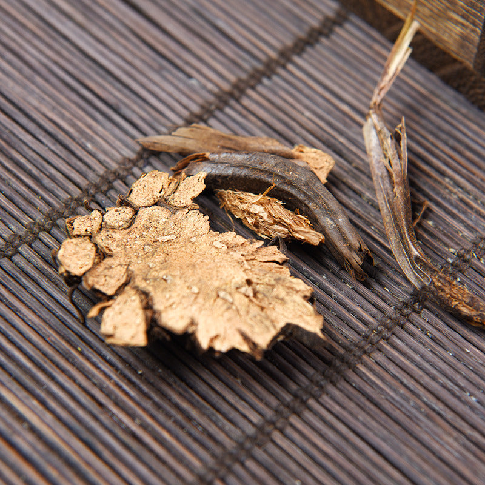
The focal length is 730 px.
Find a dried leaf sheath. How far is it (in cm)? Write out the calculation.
Position in the image: (288, 192)
Endpoints: (195, 154), (370, 256)
Size in pixels = √((370 − 195)² + (256 − 154)²) = 203 px
Actual size ≈ 3.6 cm
Depth = focal length × actual size / size in pixels = 730 × 3.6 / 203 = 12.9 cm
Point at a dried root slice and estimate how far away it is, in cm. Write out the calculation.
Position in the image: (186, 275)
Endpoints: (68, 239), (321, 324)
Size in pixels = √((321 − 68)² + (324 − 239)²) = 267 px
Actual size ≈ 4.3 cm
Depth = focal length × actual size / size in pixels = 730 × 4.3 / 267 = 11.8 cm
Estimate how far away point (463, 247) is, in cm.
13.5
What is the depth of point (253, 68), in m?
0.154
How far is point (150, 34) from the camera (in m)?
0.155
